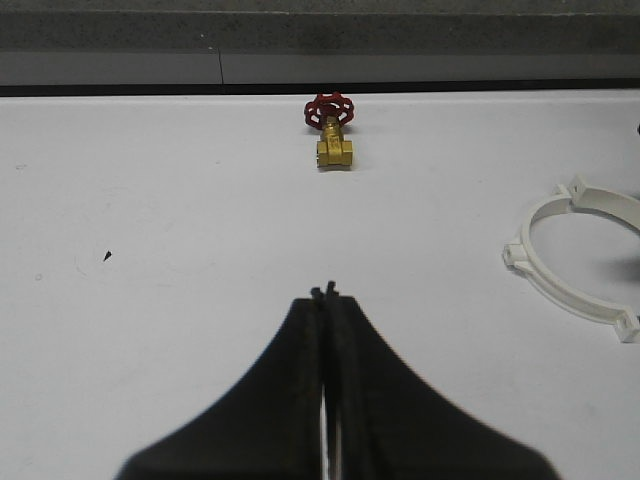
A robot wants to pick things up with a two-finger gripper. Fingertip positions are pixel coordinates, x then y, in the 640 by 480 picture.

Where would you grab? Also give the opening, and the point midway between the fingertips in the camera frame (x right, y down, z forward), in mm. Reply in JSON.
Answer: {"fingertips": [[313, 134], [348, 133]], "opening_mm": 36, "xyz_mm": [11, -85, 501]}

